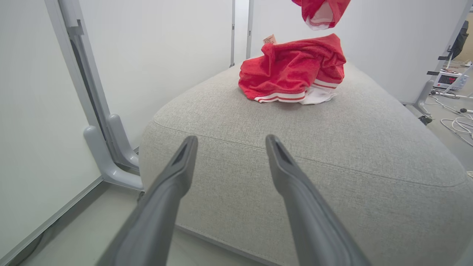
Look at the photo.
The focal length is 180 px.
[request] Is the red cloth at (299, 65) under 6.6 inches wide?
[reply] Yep.
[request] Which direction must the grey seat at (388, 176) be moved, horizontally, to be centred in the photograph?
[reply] Left.
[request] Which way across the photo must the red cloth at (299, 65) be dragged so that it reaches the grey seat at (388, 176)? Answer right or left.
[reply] Right.
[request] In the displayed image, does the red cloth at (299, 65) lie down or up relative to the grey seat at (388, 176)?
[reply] Up.
